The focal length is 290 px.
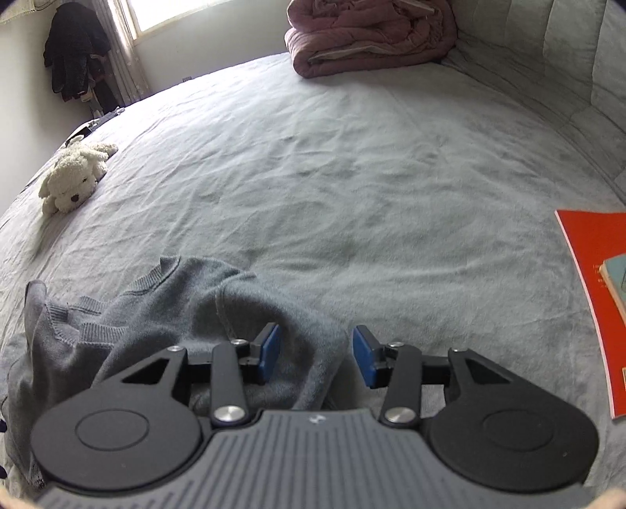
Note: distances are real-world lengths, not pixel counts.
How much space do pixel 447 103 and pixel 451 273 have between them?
16.24 inches

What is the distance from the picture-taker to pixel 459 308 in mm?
211

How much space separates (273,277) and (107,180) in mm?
576

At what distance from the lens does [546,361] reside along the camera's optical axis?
16.1 cm

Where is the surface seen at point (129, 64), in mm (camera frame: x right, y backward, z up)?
(-1616, -1711, 1699)

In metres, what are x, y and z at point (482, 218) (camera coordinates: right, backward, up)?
(0.177, -0.268, 0.044)

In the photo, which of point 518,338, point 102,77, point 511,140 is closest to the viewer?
point 518,338

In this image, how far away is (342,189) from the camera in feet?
1.109

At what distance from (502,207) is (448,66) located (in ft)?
2.150

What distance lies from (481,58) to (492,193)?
0.566 m

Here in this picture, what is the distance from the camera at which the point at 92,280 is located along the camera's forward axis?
317mm

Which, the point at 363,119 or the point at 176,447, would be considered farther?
the point at 363,119

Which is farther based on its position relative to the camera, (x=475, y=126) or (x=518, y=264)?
(x=475, y=126)

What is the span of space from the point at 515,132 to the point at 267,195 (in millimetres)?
404

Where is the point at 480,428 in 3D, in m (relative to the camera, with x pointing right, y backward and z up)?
(0.035, -0.047, -0.036)

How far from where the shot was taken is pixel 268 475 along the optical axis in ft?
0.125

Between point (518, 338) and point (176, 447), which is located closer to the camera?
point (176, 447)

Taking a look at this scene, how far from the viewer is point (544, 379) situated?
0.153m

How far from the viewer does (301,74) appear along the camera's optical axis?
73.2 cm

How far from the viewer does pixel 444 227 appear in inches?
10.70

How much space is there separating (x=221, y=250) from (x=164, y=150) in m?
0.415

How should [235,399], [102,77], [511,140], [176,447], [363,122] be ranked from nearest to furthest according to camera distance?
[176,447], [235,399], [511,140], [363,122], [102,77]

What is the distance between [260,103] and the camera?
62.1 centimetres
